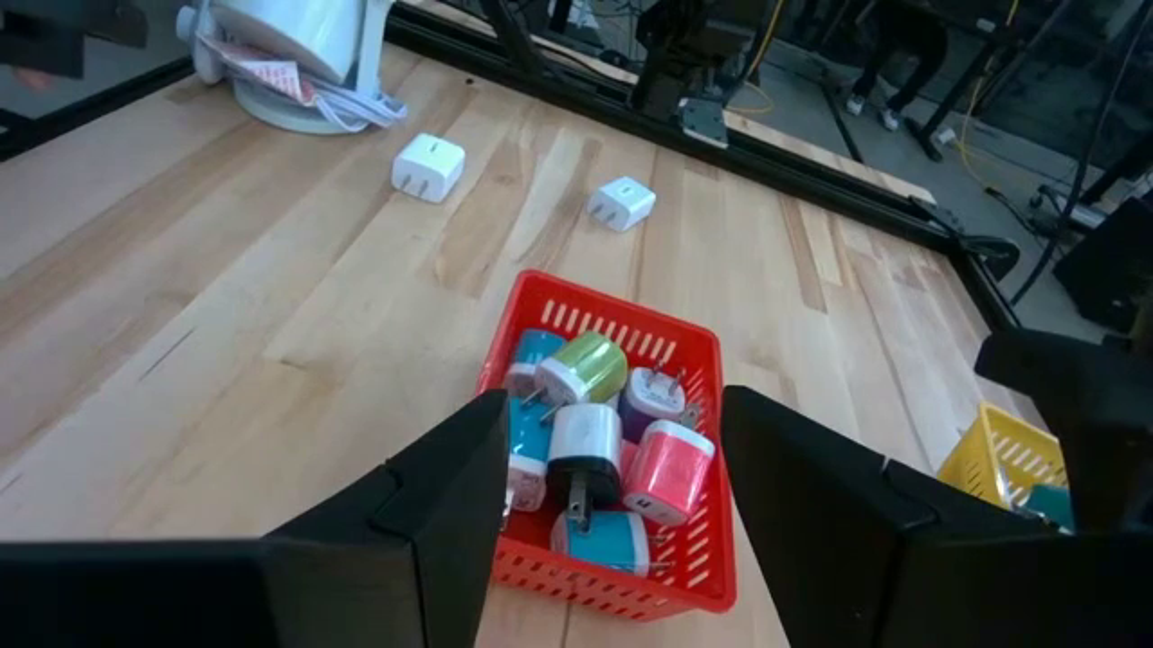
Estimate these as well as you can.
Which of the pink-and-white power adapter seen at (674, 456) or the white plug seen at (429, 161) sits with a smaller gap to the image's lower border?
The pink-and-white power adapter.
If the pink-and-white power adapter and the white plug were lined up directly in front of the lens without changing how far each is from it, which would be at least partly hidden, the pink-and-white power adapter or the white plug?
The white plug.
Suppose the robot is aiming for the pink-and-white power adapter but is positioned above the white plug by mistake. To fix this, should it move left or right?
Right.
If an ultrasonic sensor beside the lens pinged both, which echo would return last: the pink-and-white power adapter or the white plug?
The white plug.
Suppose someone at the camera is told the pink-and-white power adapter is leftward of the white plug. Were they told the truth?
No.
